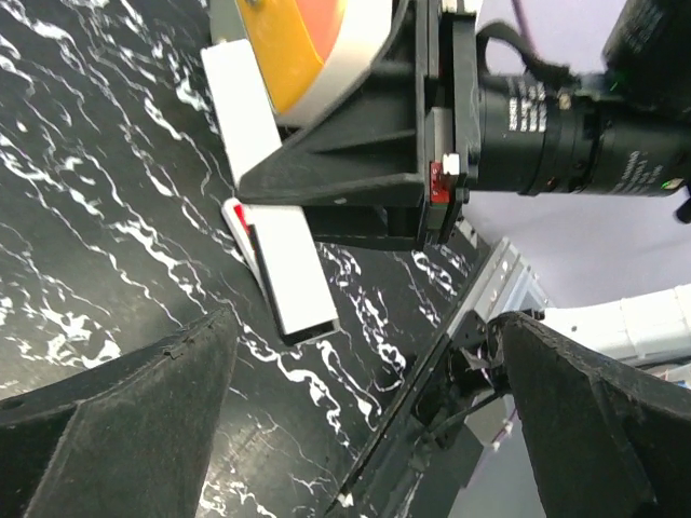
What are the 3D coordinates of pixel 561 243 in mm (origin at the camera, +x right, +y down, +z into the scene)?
(357, -26, 745)

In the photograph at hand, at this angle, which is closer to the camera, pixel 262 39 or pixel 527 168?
pixel 527 168

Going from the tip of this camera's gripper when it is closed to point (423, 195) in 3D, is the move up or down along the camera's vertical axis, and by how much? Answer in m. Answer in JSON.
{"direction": "up", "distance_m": 0.045}

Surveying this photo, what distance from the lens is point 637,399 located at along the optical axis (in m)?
0.07

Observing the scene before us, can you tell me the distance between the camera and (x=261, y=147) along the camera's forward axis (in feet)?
0.71

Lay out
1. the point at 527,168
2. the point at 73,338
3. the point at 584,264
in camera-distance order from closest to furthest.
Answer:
the point at 527,168
the point at 73,338
the point at 584,264

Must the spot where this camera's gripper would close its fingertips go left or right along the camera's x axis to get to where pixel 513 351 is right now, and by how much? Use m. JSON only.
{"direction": "right", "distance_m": 0.042}

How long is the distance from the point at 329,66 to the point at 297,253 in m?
0.29

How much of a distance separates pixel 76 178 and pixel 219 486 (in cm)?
30.2

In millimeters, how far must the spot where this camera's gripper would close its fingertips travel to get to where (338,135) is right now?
93

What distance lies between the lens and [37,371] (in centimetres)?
36.3

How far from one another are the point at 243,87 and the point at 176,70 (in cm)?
38.0

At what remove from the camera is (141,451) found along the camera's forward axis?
0.09 m

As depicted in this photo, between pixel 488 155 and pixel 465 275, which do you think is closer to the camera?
pixel 488 155

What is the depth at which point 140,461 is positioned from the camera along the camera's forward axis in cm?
9.2

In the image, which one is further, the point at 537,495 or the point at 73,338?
the point at 537,495

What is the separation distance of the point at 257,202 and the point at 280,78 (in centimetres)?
30.9

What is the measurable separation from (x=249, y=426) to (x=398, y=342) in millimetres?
215

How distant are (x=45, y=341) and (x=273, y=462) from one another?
21.5cm

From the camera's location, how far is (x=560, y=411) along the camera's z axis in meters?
0.10

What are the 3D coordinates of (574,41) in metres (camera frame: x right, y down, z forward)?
(0.291, -0.276, 0.572)

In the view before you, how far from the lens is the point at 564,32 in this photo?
0.57m

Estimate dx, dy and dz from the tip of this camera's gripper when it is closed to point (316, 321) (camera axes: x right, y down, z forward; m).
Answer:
(-0.019, 0.005, 0.037)

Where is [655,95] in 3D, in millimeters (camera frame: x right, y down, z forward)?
(125, -66, 178)

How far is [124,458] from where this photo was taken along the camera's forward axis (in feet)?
0.28

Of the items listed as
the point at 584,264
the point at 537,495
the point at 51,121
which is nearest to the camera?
the point at 51,121

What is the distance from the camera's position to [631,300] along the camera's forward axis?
43.9 cm
